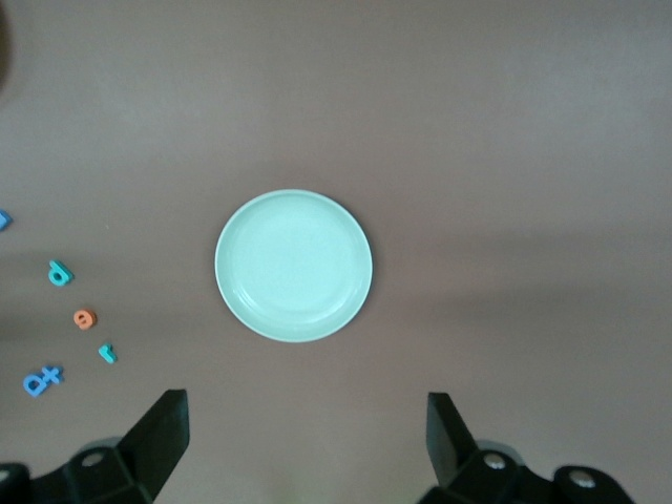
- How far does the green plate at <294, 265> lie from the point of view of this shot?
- 53.2 cm.
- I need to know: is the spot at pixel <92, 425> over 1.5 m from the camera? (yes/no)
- No.
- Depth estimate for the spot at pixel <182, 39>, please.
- 47.6 cm.
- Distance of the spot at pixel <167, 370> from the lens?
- 58.0 cm.
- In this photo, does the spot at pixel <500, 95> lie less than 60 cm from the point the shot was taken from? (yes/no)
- Yes.
